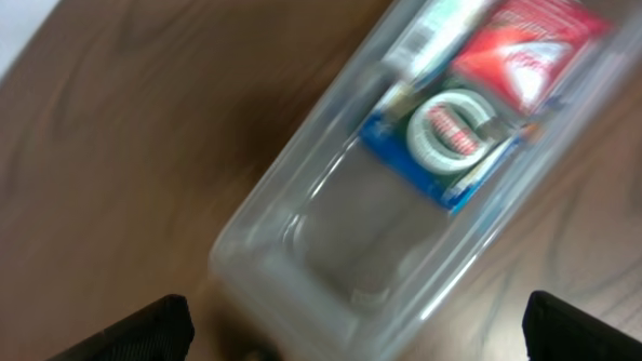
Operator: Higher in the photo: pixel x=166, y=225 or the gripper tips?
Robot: In the photo, pixel x=166, y=225 appears higher than the gripper tips.
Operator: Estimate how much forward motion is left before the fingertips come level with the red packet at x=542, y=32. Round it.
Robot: That'd be 18cm.
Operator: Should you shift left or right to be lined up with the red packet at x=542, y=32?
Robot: Right, no doubt.
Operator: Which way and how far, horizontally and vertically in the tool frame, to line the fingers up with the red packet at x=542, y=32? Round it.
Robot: It's 13cm right and 6cm up.
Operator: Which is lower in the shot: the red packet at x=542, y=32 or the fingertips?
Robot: In the shot, the fingertips appear lower than the red packet at x=542, y=32.
